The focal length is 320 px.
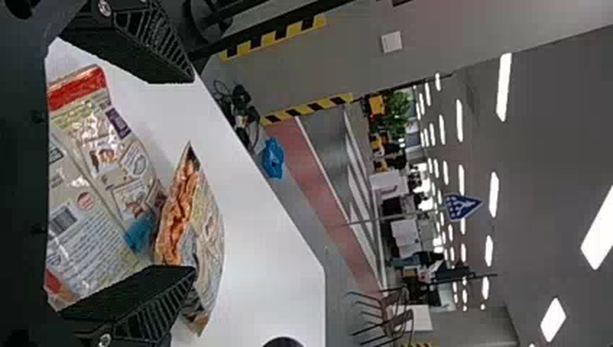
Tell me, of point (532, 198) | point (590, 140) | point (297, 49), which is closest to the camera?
point (297, 49)

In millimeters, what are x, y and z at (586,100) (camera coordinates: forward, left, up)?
(2823, -2491, 651)

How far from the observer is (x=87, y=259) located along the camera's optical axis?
27.2 centimetres

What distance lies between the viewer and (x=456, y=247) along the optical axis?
8.533 m

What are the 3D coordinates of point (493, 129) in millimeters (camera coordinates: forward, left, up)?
(5211, -3043, 715)

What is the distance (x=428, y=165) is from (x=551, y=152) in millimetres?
6587

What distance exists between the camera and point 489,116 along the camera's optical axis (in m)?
5.270

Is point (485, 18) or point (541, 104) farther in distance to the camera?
point (541, 104)

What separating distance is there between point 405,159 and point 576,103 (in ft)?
23.858

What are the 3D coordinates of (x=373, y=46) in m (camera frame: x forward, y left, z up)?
(2.119, -0.422, 0.848)

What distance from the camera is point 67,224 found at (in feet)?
0.851

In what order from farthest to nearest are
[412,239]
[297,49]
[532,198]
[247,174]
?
[412,239] > [532,198] > [297,49] > [247,174]

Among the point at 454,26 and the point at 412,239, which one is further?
the point at 412,239

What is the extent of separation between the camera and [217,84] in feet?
6.954

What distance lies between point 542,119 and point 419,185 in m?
6.700

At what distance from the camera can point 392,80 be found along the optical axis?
2.268 m

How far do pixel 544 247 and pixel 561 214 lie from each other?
877 millimetres

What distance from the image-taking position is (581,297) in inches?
142.63

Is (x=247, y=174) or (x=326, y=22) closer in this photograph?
(x=247, y=174)

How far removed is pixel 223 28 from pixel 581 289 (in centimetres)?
465.0

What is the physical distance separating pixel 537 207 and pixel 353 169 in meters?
3.297

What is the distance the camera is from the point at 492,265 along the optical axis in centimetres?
701.8

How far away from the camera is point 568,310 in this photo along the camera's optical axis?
3.984 m
